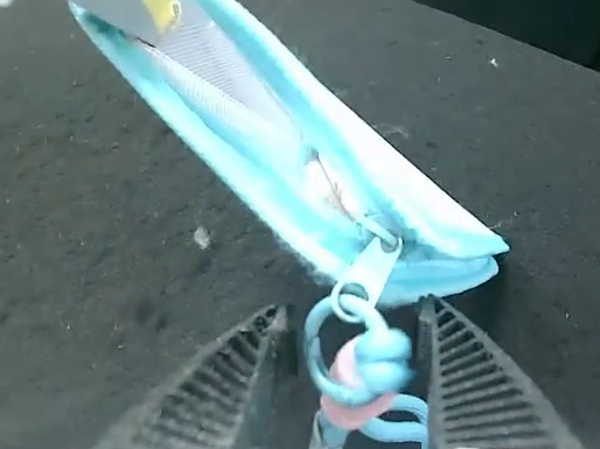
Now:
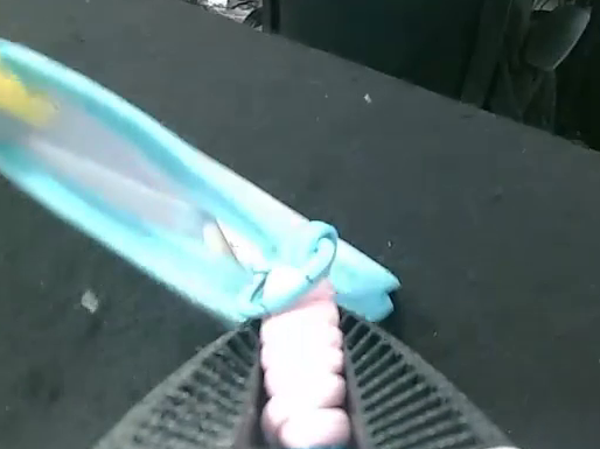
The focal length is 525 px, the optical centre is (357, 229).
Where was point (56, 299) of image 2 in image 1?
[169, 231]
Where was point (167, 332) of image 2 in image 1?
[274, 277]
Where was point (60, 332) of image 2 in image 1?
[171, 264]
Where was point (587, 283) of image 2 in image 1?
out of view
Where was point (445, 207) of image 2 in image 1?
[578, 181]
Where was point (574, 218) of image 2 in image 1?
out of view
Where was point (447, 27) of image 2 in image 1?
[579, 1]
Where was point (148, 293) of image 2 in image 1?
[258, 236]
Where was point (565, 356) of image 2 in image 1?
out of view
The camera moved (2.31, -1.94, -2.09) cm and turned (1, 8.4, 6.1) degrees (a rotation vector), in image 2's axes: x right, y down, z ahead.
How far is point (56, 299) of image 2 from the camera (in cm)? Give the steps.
Same point in image 1: (169, 231)
Lens distortion: small
Without the rotation = (169, 231) rotated by (-1, -8.4, -6.1) degrees = (79, 266)
Disparity in y = 266 - 299 = -33 px
Pixels from centre = 266 - 229 = 37 px
Depth = (focal length × move down - pixels from centre × move ahead) / disparity = (525 × (-1.94) - 37 × (-2.09)) / (-33) = (-1018.5 - (-77.33)) / (-33) = -941.17 / (-33) = 28.5 cm
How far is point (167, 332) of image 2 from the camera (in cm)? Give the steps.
Same point in image 1: (274, 277)
Lens distortion: small
Without the rotation = (274, 277) rotated by (-1, -8.4, -6.1) degrees = (199, 301)
Disparity in x = 199 - 167 = 32 px
Pixels from centre = 199 - 357 = -158 px
Depth = (focal length × move right - pixels from centre × move ahead) / disparity = (525 × 2.31 - (-158) × (-2.09)) / 32 = (1212.75 - 330.22) / 32 = 882.53 / 32 = 27.6 cm
